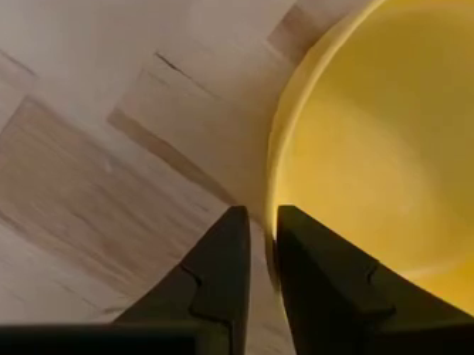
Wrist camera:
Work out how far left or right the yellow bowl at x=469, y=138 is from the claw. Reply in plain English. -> The lateral shift required before the jaws line up with the yellow bowl at x=469, y=138 is 0.071 metres to the right.
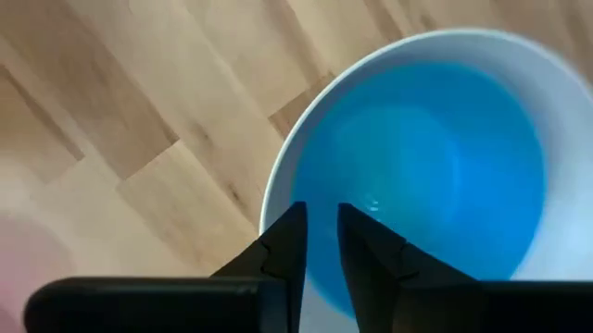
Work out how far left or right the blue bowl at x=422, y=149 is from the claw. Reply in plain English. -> The lateral shift required before the jaws line up with the blue bowl at x=422, y=149 is 0.059 metres to the right.
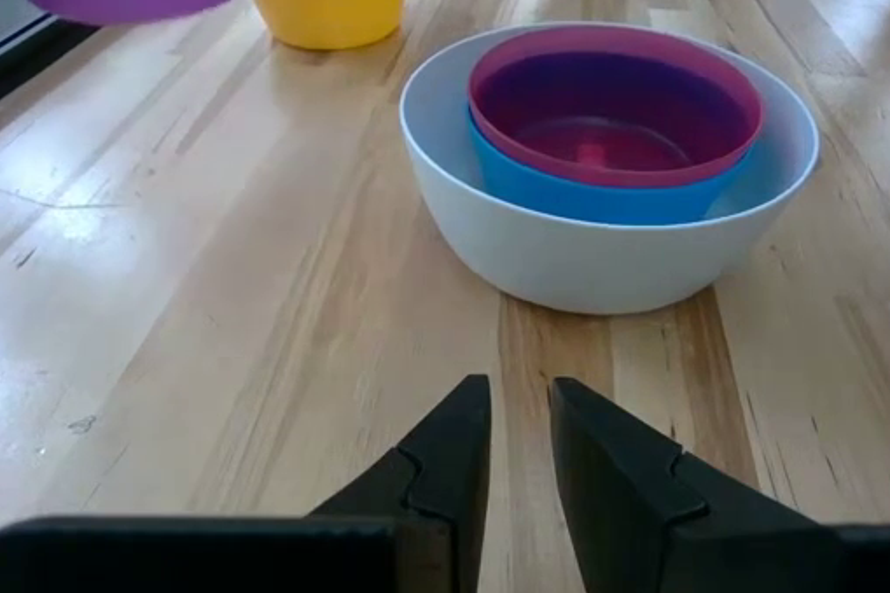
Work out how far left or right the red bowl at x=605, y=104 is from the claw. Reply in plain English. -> The lateral shift required before the jaws line up with the red bowl at x=605, y=104 is 0.055 metres to the right.
